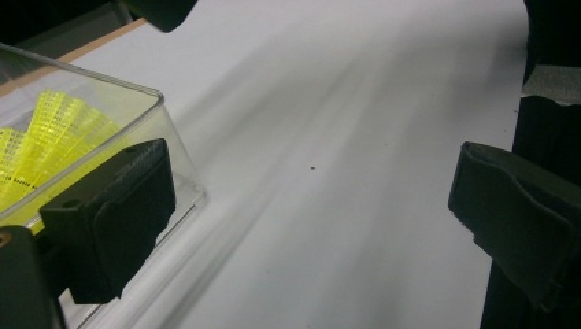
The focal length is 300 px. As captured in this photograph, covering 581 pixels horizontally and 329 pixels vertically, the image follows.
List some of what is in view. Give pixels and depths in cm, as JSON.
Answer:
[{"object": "shuttlecocks", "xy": [54, 129], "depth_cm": 18.4}]

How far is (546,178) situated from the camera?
6.6 cm

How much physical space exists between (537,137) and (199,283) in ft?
0.787

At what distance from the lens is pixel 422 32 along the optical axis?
1.101ft

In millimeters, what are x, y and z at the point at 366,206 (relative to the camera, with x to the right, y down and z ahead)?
(46, 25, 182)

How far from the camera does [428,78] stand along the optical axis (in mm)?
269

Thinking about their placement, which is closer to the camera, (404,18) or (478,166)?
(478,166)

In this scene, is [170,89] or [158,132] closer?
[158,132]

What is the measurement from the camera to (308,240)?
0.560 ft

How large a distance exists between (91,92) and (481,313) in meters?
0.256

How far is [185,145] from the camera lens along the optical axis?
244mm

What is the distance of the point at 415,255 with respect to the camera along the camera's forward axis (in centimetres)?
15.7

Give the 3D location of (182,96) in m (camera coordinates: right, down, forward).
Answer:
(-0.108, -0.069, 0.299)

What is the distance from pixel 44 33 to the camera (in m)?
1.397

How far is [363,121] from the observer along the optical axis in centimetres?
23.8

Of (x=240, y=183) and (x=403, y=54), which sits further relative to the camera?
(x=403, y=54)

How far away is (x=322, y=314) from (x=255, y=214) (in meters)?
0.072

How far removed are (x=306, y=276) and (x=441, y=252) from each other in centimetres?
7.3
